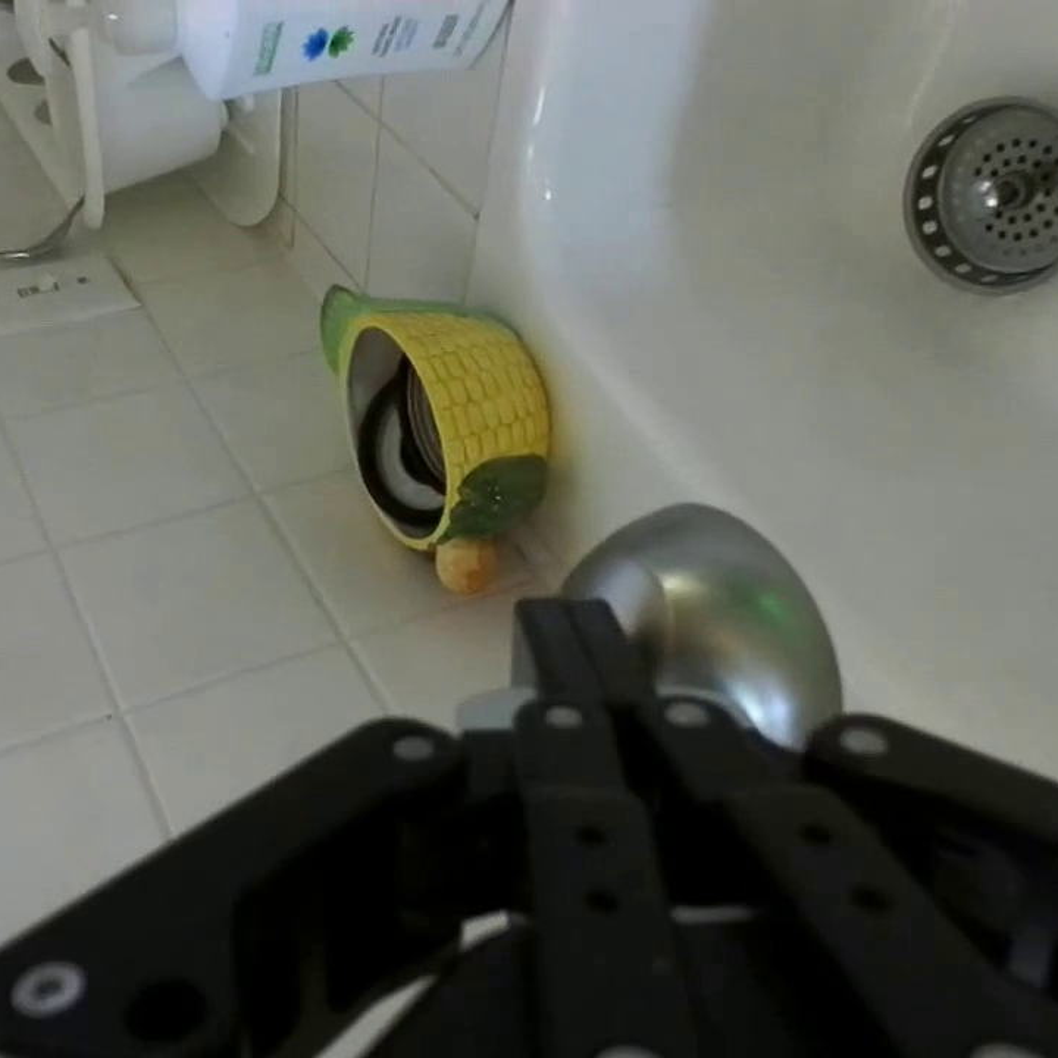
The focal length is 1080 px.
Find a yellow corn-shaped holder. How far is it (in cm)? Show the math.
Pixel: (432, 365)
Opposite edges: (415, 302), (492, 574)
Span in pixels = √((492 - 415)² + (574 - 302)²) = 283 px
Real span ≈ 13.6 cm
Depth = focal length × real span / span in pixels = 1080 × 13.6 / 283 = 51.9 cm
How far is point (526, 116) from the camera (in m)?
0.483
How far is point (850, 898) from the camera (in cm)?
8.9
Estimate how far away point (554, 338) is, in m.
0.504
